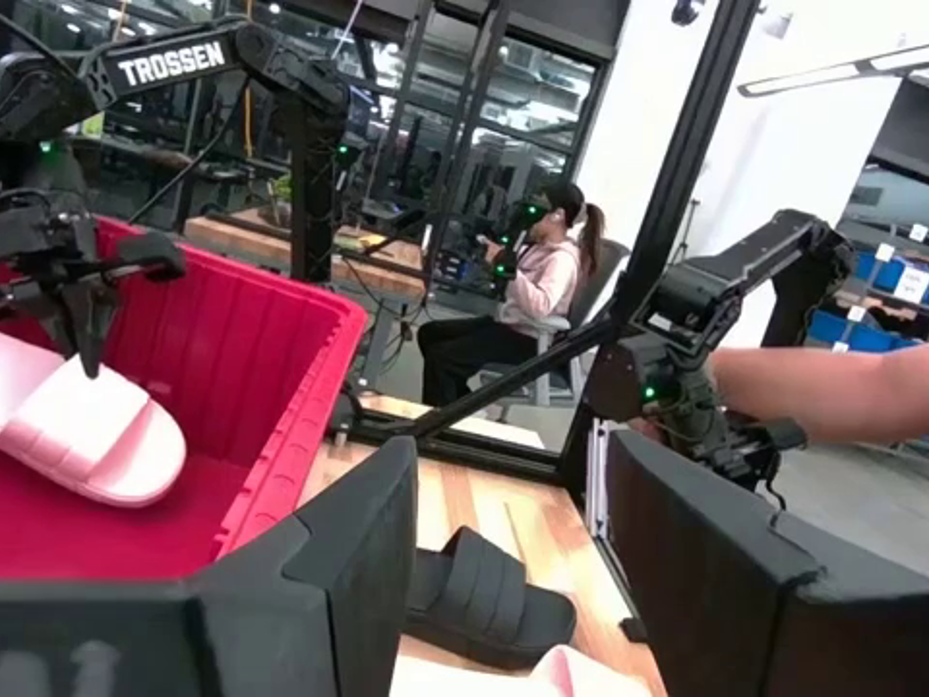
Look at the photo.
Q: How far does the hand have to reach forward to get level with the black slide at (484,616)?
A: 0.291 metres
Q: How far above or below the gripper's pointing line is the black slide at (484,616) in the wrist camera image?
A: 0.301 metres down
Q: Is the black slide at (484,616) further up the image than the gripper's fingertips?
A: no
